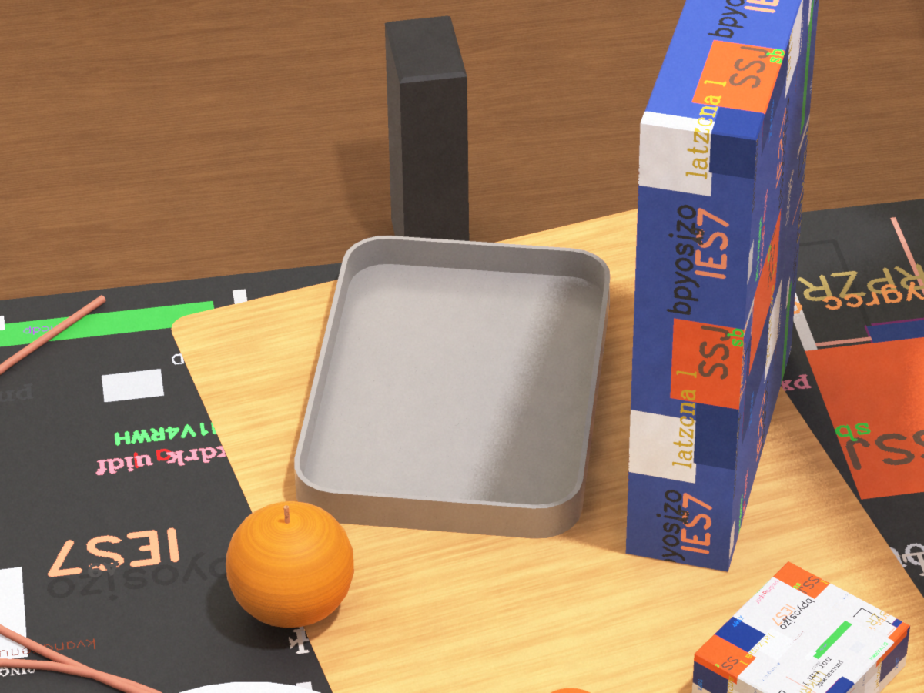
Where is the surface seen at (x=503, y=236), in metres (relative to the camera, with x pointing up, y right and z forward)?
(0.119, 0.045, 3.249)

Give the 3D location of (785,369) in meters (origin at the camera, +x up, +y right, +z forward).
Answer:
(-0.013, 0.179, 1.659)

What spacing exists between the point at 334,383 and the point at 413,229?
1.498 metres

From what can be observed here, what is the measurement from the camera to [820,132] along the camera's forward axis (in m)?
3.385

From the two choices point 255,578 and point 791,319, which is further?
point 791,319

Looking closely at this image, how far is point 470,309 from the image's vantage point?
169.6cm

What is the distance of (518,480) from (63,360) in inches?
10.75

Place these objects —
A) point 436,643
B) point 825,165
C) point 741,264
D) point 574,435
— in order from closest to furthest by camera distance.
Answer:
point 741,264 < point 436,643 < point 574,435 < point 825,165

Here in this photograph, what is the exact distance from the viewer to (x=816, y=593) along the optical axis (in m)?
1.486

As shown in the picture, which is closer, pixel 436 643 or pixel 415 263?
pixel 436 643

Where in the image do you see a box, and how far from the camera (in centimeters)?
[715,269], 141.3 centimeters

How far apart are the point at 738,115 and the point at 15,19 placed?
7.593 feet

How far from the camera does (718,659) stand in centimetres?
145.3

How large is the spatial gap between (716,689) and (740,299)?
0.194 m

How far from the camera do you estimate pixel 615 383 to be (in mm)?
1652

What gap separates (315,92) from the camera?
345.4 centimetres

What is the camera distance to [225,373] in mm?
1662

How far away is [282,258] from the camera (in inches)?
126.98
